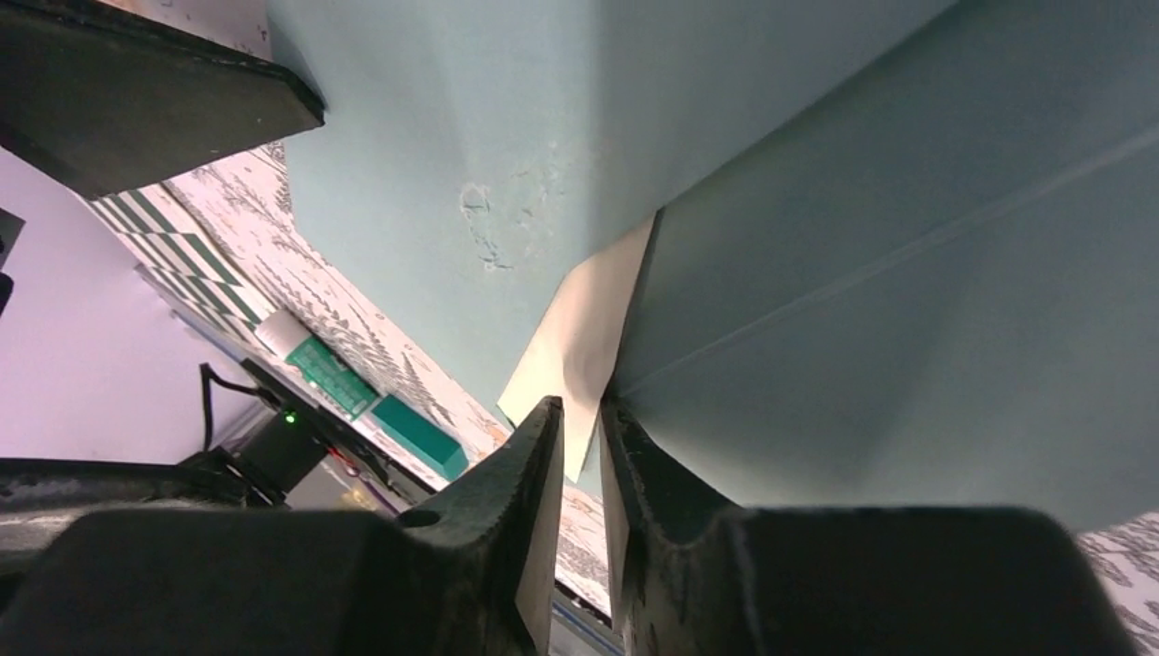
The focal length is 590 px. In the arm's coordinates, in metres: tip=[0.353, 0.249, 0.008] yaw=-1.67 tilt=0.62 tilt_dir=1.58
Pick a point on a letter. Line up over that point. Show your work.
Letter: pixel (580, 356)
Going straight down, the gripper lands at: (584, 404)
Gap right in the image ≈ -0.003 m
Gap up in the image ≈ 0.018 m
Image right, in the arm's axes = (cos(yaw), sin(yaw)) = (cos(-1.67), sin(-1.67)) = (-0.099, -0.995)
Image up, in the arm's axes = (-sin(yaw), cos(yaw)) = (0.995, -0.099)
Move = gap right × image right + gap up × image up = -0.003 × (-0.099, -0.995) + 0.018 × (0.995, -0.099) = (0.018, 0.001) m
Goal = tip + move = (0.353, 0.249) + (0.018, 0.001) = (0.371, 0.250) m
Length of the move = √(0.018² + 0.001²) = 0.018 m
Already lined up (within 0.02 m)? 0.018 < 0.02, so yes
